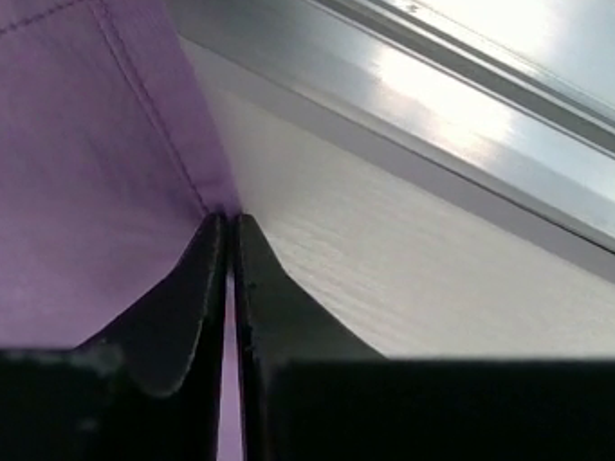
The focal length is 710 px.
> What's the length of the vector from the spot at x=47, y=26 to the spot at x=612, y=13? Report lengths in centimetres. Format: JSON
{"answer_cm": 10.8}
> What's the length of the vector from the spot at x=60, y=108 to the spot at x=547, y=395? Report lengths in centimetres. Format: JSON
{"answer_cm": 12.2}
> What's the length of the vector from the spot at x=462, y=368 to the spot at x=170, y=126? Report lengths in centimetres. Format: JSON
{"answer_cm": 11.4}
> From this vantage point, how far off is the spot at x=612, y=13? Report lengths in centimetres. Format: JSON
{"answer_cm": 13.7}
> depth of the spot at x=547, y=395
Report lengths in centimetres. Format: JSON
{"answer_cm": 3.5}
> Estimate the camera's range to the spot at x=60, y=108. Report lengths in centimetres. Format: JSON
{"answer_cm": 13.6}
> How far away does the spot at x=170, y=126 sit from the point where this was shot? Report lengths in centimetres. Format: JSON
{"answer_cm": 14.0}
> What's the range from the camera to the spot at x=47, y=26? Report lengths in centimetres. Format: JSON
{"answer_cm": 12.8}
